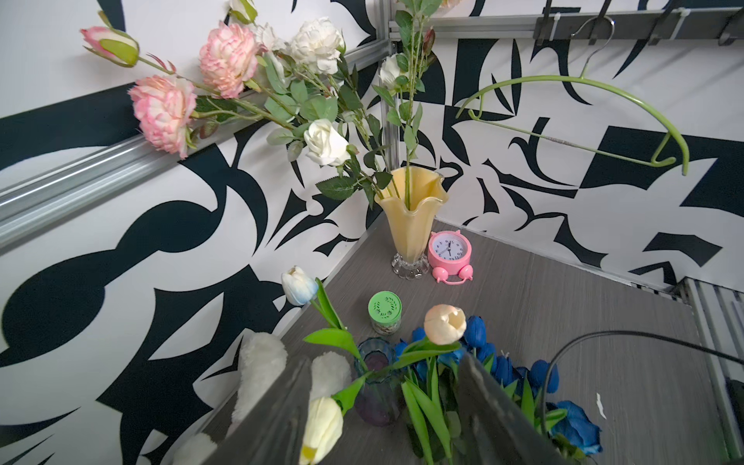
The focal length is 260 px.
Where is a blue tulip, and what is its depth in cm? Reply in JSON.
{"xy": [474, 334], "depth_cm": 40.5}
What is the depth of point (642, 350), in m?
0.48
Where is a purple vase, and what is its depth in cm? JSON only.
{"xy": [381, 402], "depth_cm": 37.1}
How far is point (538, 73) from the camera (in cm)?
50.1
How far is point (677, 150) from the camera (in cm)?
45.6
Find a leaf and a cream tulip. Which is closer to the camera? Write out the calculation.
Leaf: pixel (417, 417), depth ≈ 37.6 cm
Cream tulip: pixel (445, 325), depth ≈ 22.6 cm
Depths: 22.6 < 37.6
Closer: cream tulip
